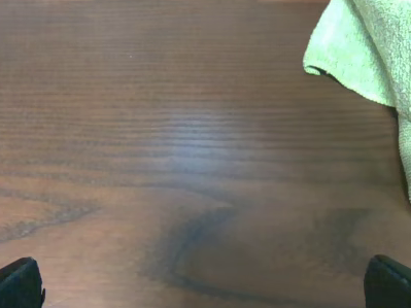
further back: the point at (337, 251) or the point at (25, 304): point at (337, 251)
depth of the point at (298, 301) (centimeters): 17.3
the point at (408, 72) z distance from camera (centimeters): 18.8
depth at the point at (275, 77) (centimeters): 24.2
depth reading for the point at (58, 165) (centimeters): 20.5
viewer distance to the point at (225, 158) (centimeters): 21.0
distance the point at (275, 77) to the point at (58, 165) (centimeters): 15.9
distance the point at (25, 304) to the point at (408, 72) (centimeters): 20.8
